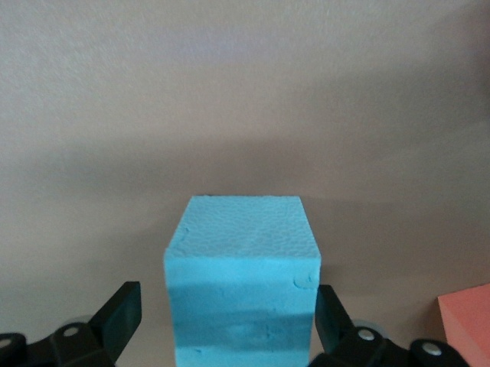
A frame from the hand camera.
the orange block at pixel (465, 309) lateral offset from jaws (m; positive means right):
0.138
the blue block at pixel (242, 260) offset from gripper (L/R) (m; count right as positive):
0.009
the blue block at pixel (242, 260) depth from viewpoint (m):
0.107
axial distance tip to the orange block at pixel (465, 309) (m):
0.007
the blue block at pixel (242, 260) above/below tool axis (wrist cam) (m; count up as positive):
0.041
